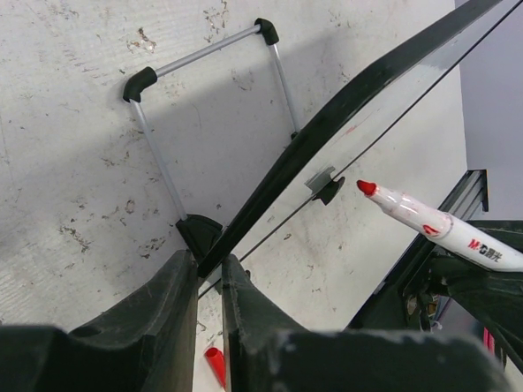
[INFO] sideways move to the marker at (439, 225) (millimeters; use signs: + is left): -69
